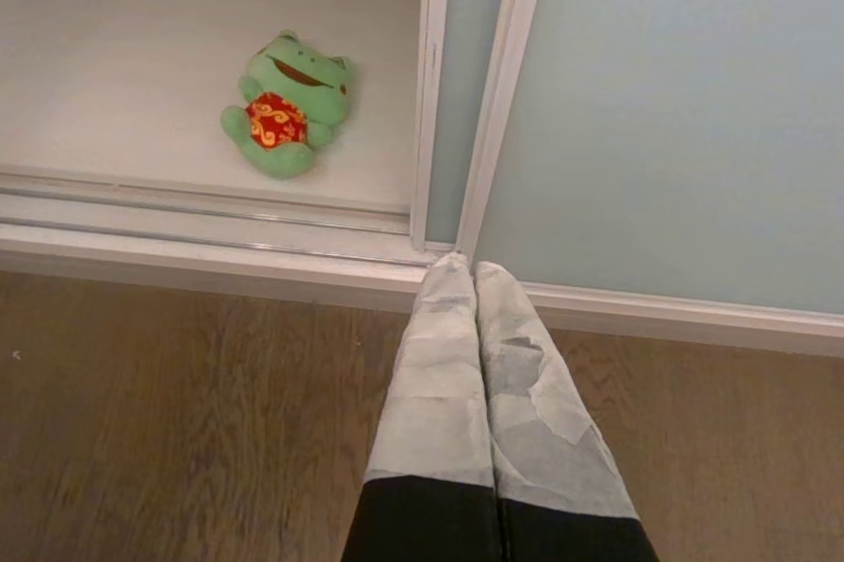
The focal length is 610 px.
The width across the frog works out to 5.0 inches.
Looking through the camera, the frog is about 27.8 inches away.
